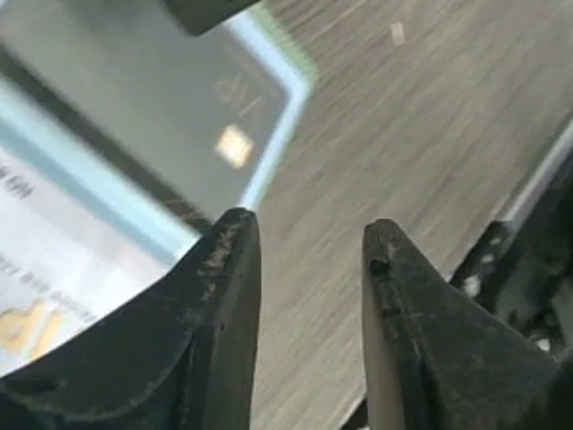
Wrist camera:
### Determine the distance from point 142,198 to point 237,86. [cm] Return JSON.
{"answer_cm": 4.5}

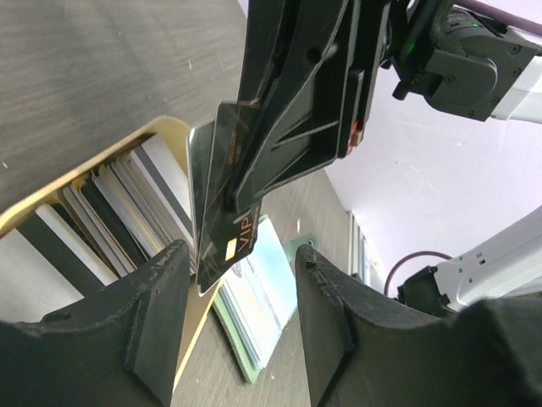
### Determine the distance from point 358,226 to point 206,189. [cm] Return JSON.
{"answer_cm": 72.7}

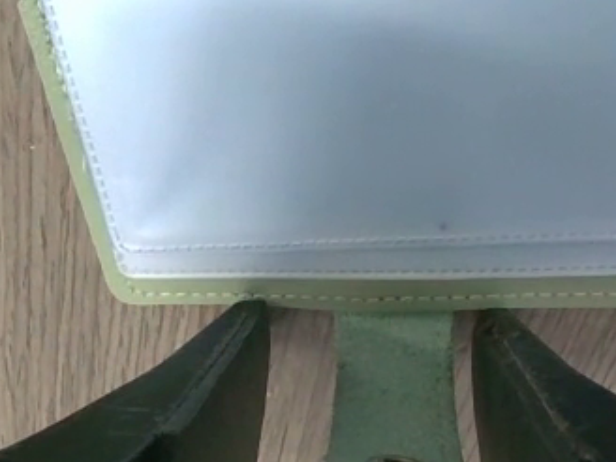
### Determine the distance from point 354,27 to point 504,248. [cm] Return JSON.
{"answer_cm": 4.3}

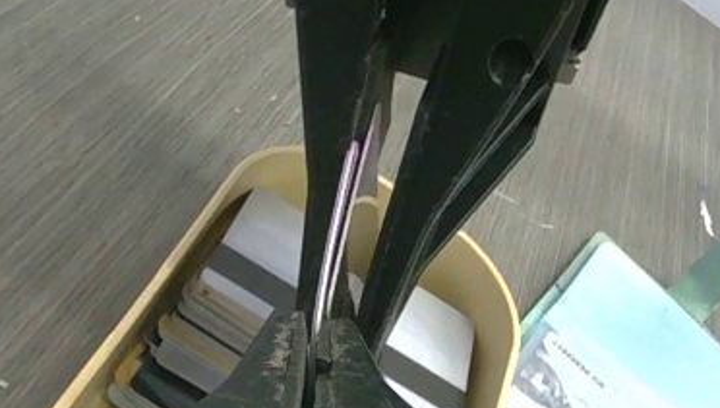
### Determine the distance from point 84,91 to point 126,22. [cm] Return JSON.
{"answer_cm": 5.0}

